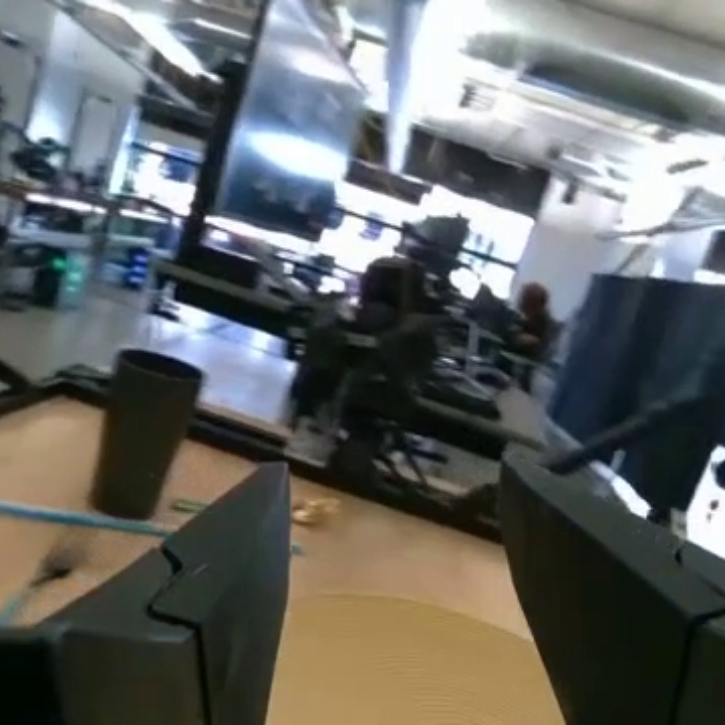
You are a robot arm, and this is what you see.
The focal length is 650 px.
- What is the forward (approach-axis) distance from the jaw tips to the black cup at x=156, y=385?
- roughly 0.384 m
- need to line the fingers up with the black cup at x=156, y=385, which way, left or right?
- left
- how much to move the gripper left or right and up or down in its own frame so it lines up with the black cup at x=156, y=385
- 0.149 m to the left; 0.133 m down
